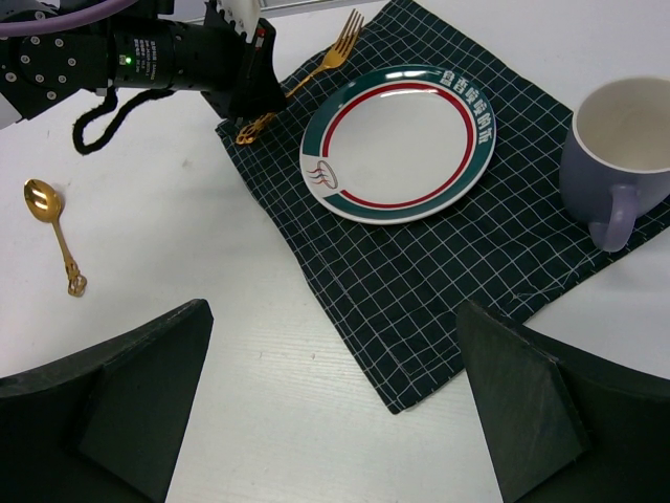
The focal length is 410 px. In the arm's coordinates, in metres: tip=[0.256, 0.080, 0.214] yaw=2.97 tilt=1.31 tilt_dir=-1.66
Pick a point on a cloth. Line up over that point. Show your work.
Cloth: pixel (506, 248)
Going straight down, the gripper lands at: (407, 383)
Offset right in the image: about 0.093 m
Offset up in the image: about 0.107 m
Image right, in the arm's axes = (cos(yaw), sin(yaw)) = (cos(2.97), sin(2.97)) = (-0.985, 0.171)
Image up, in the arm's axes = (-sin(yaw), cos(yaw)) = (-0.171, -0.985)
Move = offset right * image right + offset up * image up = 0.093 * (-0.985, 0.171) + 0.107 * (-0.171, -0.985) = (-0.110, -0.089) m
New position = tip + move = (0.256, 0.080) + (-0.110, -0.089) = (0.146, -0.009) m
Distance to move = sqrt((-0.110)^2 + (-0.089)^2) = 0.141 m
Lined up to begin with (within 0.02 m)? 0.141 >= 0.02, so no
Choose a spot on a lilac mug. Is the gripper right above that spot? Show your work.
Lilac mug: pixel (624, 119)
Going straight down, the gripper lands at: (407, 383)
Offset right in the image: about 0.185 m
Offset up in the image: about 0.176 m
Image right, in the arm's axes = (cos(yaw), sin(yaw)) = (cos(2.97), sin(2.97)) = (-0.985, 0.171)
Image up, in the arm's axes = (-sin(yaw), cos(yaw)) = (-0.171, -0.985)
Move = offset right * image right + offset up * image up = 0.185 * (-0.985, 0.171) + 0.176 * (-0.171, -0.985) = (-0.212, -0.142) m
New position = tip + move = (0.256, 0.080) + (-0.212, -0.142) = (0.044, -0.062) m
Distance to move = sqrt((-0.212)^2 + (-0.142)^2) = 0.255 m
Lined up (within 0.02 m)? 0.255 >= 0.02, so no
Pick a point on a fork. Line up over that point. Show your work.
Fork: pixel (338, 52)
Going straight down, the gripper lands at: (407, 383)
Offset right in the image: about -0.049 m
Offset up in the image: about 0.372 m
Image right, in the arm's axes = (cos(yaw), sin(yaw)) = (cos(2.97), sin(2.97)) = (-0.985, 0.171)
Image up, in the arm's axes = (-sin(yaw), cos(yaw)) = (-0.171, -0.985)
Move = offset right * image right + offset up * image up = -0.049 * (-0.985, 0.171) + 0.372 * (-0.171, -0.985) = (-0.015, -0.375) m
New position = tip + move = (0.256, 0.080) + (-0.015, -0.375) = (0.241, -0.295) m
Distance to move = sqrt((-0.015)^2 + (-0.375)^2) = 0.375 m
Lined up to begin with (within 0.02 m)? 0.375 >= 0.02, so no
